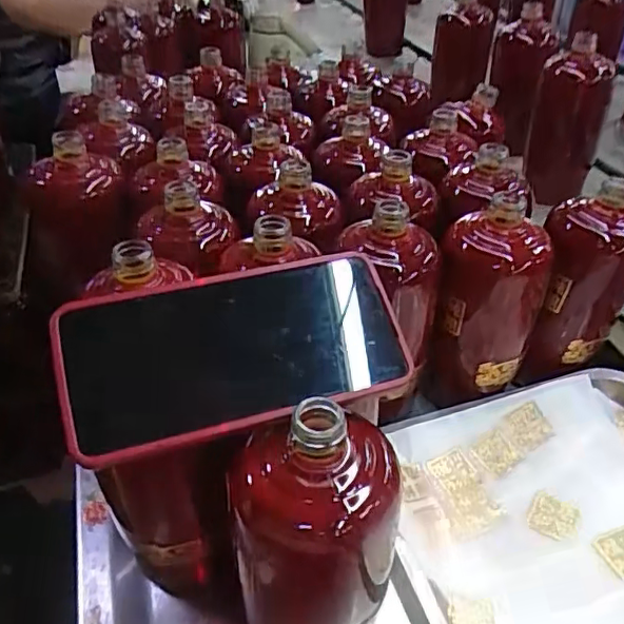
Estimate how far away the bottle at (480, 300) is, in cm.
48.9
